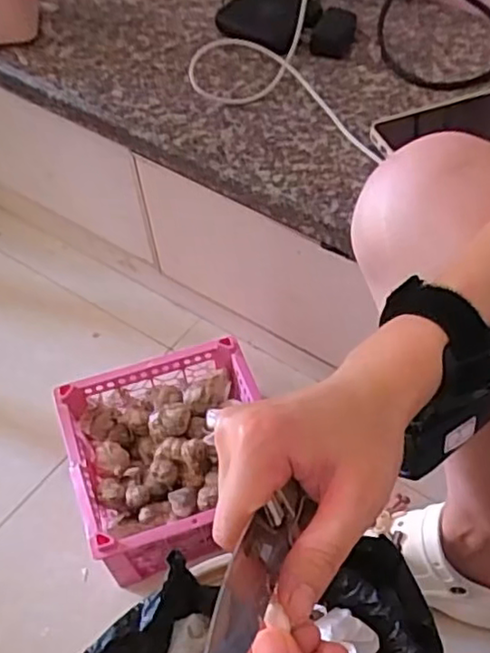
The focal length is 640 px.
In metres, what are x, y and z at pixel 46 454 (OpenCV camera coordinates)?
(-0.251, 0.166, 0.820)

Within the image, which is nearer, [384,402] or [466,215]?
[384,402]

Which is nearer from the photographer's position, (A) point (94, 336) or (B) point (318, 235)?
(B) point (318, 235)

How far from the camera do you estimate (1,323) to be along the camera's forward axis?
0.979 meters

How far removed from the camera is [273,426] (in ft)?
0.798

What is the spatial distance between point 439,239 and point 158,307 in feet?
2.157

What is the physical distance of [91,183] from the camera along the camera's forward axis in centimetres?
86.6

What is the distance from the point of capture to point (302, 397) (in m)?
0.266

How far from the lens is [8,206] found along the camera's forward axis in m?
1.154

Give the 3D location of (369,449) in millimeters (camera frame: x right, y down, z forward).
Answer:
(50, 50, 249)

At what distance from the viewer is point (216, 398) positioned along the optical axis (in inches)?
30.11

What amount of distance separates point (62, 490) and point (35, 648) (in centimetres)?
18.8

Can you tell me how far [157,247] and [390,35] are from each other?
0.378 m

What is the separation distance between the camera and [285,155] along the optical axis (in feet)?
2.231

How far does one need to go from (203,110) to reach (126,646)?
542 millimetres

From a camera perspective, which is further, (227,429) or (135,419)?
(135,419)

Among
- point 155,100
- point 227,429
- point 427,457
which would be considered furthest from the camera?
point 155,100

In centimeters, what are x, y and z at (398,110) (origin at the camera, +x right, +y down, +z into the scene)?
(16.6, -22.5, 73.1)

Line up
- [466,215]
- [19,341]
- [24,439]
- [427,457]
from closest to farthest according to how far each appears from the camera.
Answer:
[427,457]
[466,215]
[24,439]
[19,341]

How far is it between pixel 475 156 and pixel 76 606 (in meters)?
0.609

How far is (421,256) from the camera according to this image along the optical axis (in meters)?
0.375

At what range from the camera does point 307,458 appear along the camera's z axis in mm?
243

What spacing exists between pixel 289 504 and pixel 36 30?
763mm
